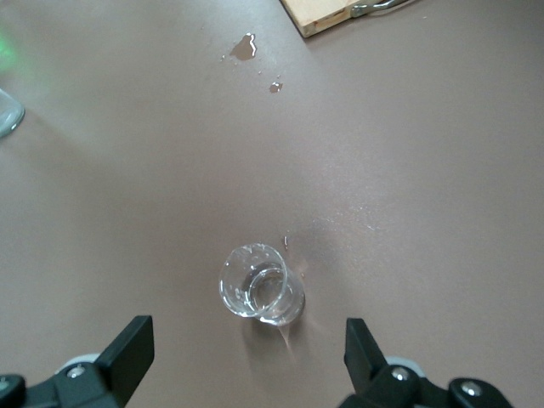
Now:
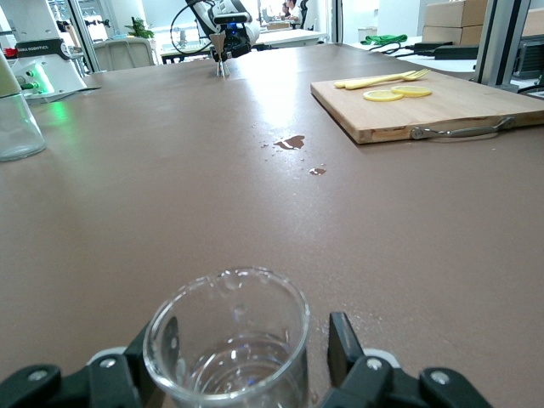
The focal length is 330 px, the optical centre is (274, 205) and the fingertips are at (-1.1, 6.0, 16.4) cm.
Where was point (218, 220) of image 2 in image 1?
[215, 164]
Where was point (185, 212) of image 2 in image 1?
[187, 162]
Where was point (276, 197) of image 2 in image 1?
[250, 129]
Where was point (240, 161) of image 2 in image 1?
[207, 87]
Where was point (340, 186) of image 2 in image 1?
[298, 102]
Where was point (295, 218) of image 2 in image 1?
[270, 149]
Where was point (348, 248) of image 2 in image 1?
[315, 174]
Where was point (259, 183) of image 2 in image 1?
[232, 114]
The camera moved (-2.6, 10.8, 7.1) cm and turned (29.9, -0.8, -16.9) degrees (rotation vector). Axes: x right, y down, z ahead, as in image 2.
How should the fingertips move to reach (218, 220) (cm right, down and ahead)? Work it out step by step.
In image 1: (215, 164)
Lens distortion: small
Without the rotation = (215, 164) rotated by (-29.9, 0.8, 16.9) degrees = (205, 324)
Shift in y = 324 - 220 = 104 px
Pixels from centre = 324 - 205 = 119 px
Depth = (focal length * move down - pixels from centre * move ahead) / shift = (330 * 10.8 - 119 * 7.1) / 104 = (3564 - 844.9) / 104 = 2719.1 / 104 = 26.1 cm
Right of the camera = (x - centre x) * depth / focal length = (218 - 274) * 26.1 / 330 = -4.4 cm
Down from the camera = (y - centre y) * depth / focal length = (220 - 205) * 26.1 / 330 = 1.2 cm
Offset = (right, down, depth) - fingertips = (-4.4, 1.2, 26.1) - (-1.1, 6.0, 16.4) = (-3.3, -4.8, 9.7) cm
Between the fingers? no
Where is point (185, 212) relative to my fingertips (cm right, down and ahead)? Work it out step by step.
In image 1: (187, 162)
Lens distortion: small
Without the rotation = (187, 162) rotated by (-29.9, 0.8, 16.9) degrees = (178, 313)
Shift in y = 313 - 212 = 101 px
Pixels from centre = 313 - 205 = 108 px
Depth = (focal length * move down - pixels from centre * move ahead) / shift = (330 * 10.8 - 108 * 7.1) / 101 = (3564 - 766.8) / 101 = 2797.2 / 101 = 27.7 cm
Right of the camera = (x - centre x) * depth / focal length = (185 - 274) * 27.7 / 330 = -7.5 cm
Down from the camera = (y - centre y) * depth / focal length = (212 - 205) * 27.7 / 330 = 0.6 cm
Offset = (right, down, depth) - fingertips = (-7.5, 0.6, 27.7) - (-1.1, 6.0, 16.4) = (-6.4, -5.4, 11.3) cm
Between the fingers? no
